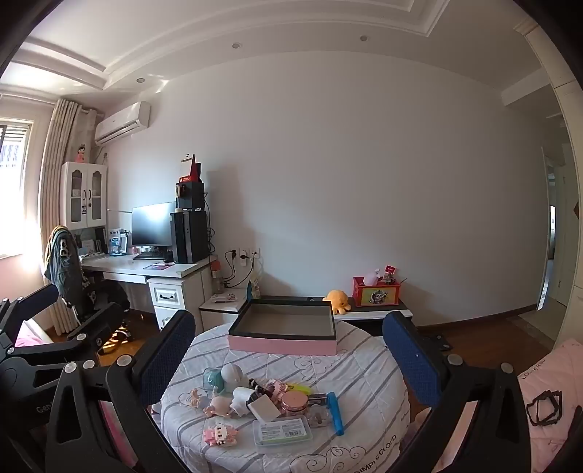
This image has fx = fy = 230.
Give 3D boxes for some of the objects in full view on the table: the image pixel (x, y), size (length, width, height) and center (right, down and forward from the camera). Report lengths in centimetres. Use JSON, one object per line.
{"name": "pink toy figure", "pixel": [219, 405], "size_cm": [5.8, 2.5, 3.3], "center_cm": [-13.5, 31.3, 30.6]}

